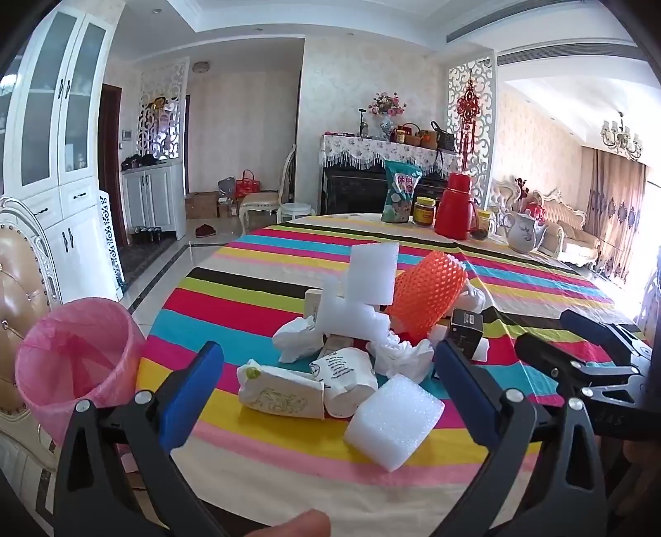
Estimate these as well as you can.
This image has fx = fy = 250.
<question>Of the two, the white teapot @ (525, 231) and the patterned carton @ (281, 395), which one is farther back?</question>
<answer>the white teapot</answer>
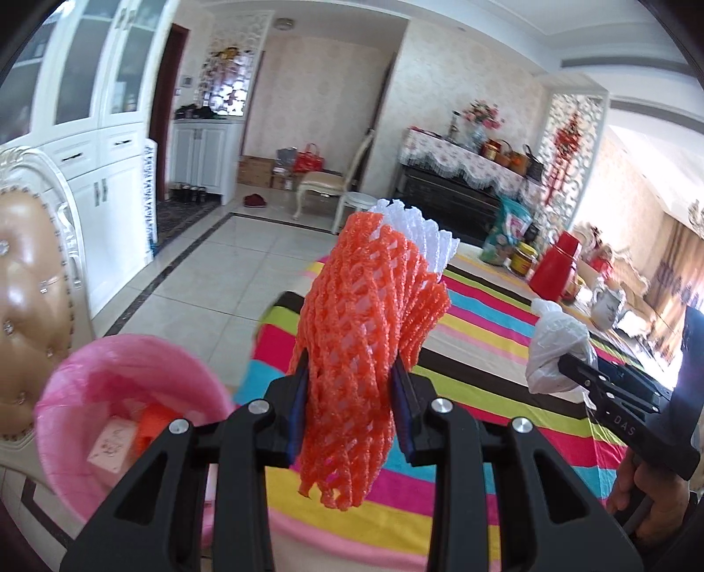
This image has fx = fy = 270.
<question>Of the two, the spot at (181, 121) and the spot at (248, 136), which one is farther back?</question>
<answer>the spot at (248, 136)</answer>
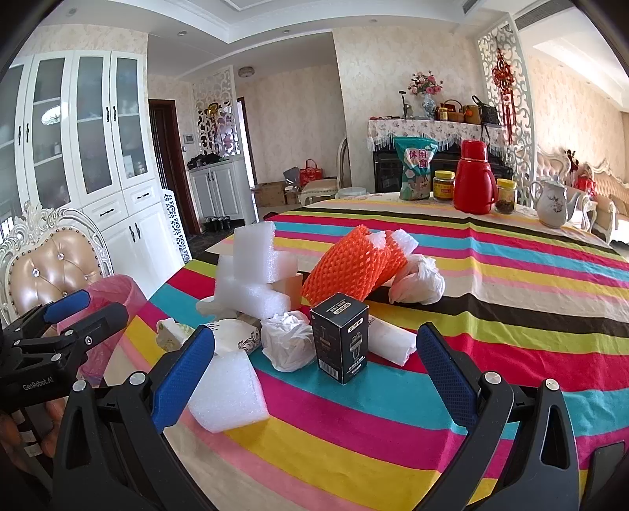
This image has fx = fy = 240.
<question>Of the two, the small black box @ (340, 342) and the spot at (239, 259), which one is farther back?</question>
<answer>the spot at (239, 259)</answer>
